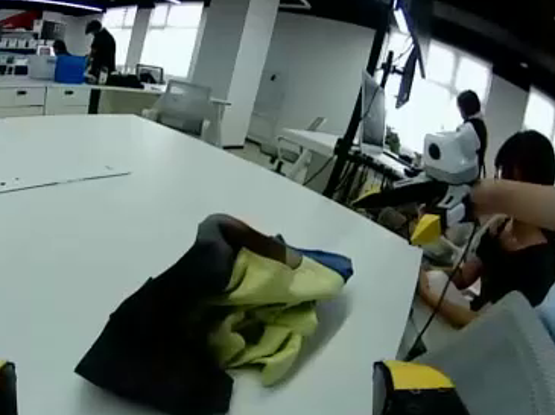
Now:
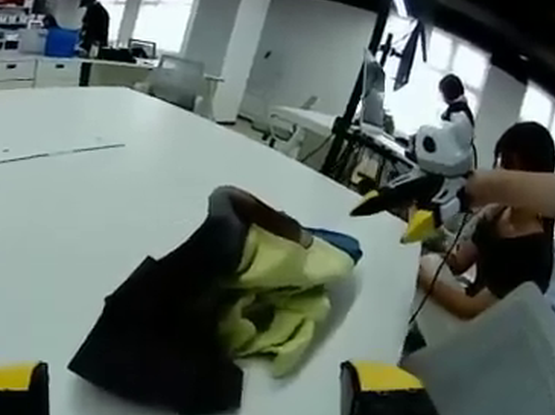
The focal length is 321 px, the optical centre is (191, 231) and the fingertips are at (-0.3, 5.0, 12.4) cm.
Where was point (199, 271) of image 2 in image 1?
[190, 290]
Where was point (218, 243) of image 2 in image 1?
[206, 265]
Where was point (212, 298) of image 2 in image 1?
[200, 314]
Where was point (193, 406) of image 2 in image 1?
[188, 410]
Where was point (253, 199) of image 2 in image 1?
[242, 226]
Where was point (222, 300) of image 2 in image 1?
[212, 316]
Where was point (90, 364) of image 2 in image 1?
[94, 369]
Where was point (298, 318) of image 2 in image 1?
[286, 332]
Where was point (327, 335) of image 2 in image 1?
[316, 348]
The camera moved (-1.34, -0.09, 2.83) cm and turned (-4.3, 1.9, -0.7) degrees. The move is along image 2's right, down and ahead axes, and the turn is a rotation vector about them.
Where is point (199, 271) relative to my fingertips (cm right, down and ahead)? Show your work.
In image 1: (190, 290)
Lens distortion: small
Corrected for the turn = (190, 290) rotated by (4.3, -1.9, 0.7) degrees = (179, 265)
Parallax in x = 179 - 199 = -20 px
Pixels from centre = 179 - 191 = -12 px
Depth = (focal length * move right - pixels from centre * move ahead) / parallax = (321 * (-1.34) - (-12) * 2.83) / (-20) = (-430.14 - (-33.96)) / (-20) = -396.18 / (-20) = 19.8 cm
Right of the camera = (x - centre x) * depth / focal length = (199 - 191) * 19.8 / 321 = 0.5 cm
Down from the camera = (y - centre y) * depth / focal length = (271 - 231) * 19.8 / 321 = 2.5 cm
From the fingertips = (right, down, depth) - fingertips = (0.5, 2.5, 19.8) - (-0.3, 5.0, 12.4) = (0.8, -2.5, 7.4) cm
Is that point where the fingertips would close? no
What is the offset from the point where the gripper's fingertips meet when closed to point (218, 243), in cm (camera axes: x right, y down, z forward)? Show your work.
In image 1: (206, 265)
Lens distortion: small
Corrected for the turn = (206, 265) rotated by (4.3, -1.9, 0.7) degrees = (195, 241)
Parallax in x = 195 - 218 = -23 px
Pixels from centre = 195 - 191 = 4 px
Depth = (focal length * move right - pixels from centre * move ahead) / parallax = (321 * (-1.34) - 4 * 2.83) / (-23) = (-430.14 - 11.32) / (-23) = -441.46 / (-23) = 19.2 cm
Right of the camera = (x - centre x) * depth / focal length = (218 - 191) * 19.2 / 321 = 1.6 cm
Down from the camera = (y - centre y) * depth / focal length = (243 - 231) * 19.2 / 321 = 0.7 cm
From the fingertips = (right, down, depth) - fingertips = (1.6, 0.7, 19.2) - (-0.3, 5.0, 12.4) = (1.9, -4.3, 6.8) cm
Is that point where the fingertips would close? no
